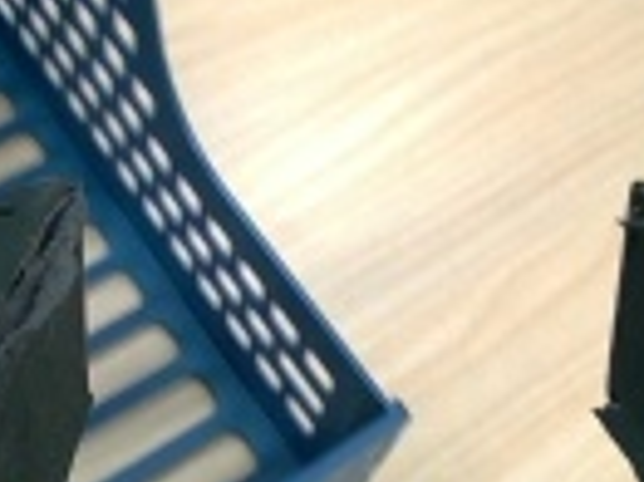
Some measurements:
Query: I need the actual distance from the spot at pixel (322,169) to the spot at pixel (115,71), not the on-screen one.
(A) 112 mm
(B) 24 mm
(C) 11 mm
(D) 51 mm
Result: A
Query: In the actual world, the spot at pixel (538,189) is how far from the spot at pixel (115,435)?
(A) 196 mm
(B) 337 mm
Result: A
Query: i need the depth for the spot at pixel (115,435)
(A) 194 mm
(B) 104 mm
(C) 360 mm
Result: C
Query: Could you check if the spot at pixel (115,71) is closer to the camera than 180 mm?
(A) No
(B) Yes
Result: A
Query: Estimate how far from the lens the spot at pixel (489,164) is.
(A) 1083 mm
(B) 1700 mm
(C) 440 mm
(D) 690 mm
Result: C
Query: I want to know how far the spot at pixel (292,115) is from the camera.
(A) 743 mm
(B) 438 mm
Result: B
